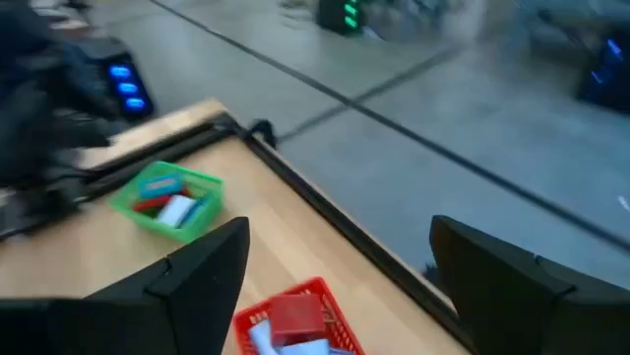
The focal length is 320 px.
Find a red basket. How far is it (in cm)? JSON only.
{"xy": [342, 338], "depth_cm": 34.9}
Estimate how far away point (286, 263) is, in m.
0.464
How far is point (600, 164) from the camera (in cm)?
174.3
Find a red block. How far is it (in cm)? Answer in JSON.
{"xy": [296, 317], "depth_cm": 33.8}
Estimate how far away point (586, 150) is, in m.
1.837
